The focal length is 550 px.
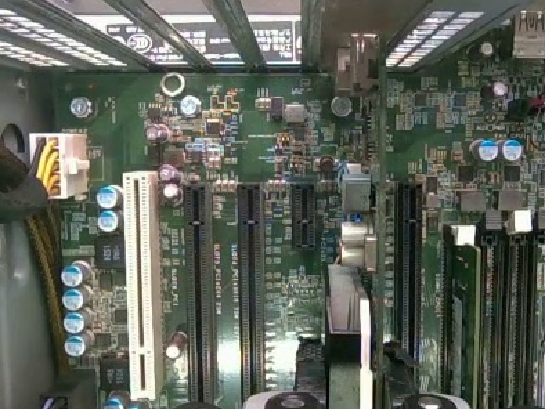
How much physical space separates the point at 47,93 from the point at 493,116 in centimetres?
17.2

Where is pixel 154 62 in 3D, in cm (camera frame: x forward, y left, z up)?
(19.8, 4.2, 5.1)

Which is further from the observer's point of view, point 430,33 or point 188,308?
point 188,308

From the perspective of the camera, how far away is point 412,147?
0.210 meters

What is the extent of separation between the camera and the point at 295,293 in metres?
0.218

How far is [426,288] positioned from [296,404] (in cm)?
12.0

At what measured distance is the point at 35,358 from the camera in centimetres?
21.4

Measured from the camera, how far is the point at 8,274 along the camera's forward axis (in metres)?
0.199

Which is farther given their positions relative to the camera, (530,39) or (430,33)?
(530,39)

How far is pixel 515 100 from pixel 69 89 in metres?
0.171

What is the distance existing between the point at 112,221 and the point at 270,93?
0.077m

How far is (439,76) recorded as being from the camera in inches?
8.13

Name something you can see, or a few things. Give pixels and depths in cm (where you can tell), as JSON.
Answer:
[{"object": "motherboard", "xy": [270, 158], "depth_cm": 21.4}, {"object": "gpu", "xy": [349, 317]}]

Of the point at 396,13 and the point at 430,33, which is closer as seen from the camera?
the point at 396,13

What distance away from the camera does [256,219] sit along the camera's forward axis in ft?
0.708

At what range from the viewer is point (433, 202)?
21.0 centimetres

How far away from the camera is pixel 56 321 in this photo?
0.724ft

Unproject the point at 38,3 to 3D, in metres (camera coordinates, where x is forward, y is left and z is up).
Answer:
(0.118, 0.049, 0.043)
